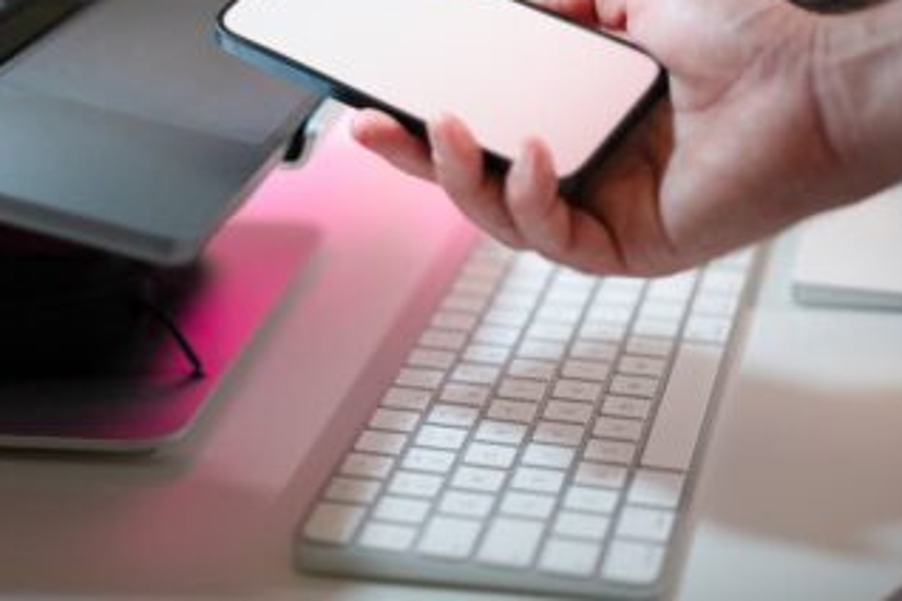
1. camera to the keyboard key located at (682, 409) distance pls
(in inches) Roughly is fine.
About 36 inches.
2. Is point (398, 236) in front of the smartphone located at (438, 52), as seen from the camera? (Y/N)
N.
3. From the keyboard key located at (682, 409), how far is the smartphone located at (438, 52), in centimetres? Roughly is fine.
About 14 centimetres.
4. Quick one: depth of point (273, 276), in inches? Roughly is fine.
About 40 inches.
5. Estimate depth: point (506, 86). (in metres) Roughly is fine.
About 0.92 metres.
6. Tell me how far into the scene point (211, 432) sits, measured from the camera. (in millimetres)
About 925 millimetres.
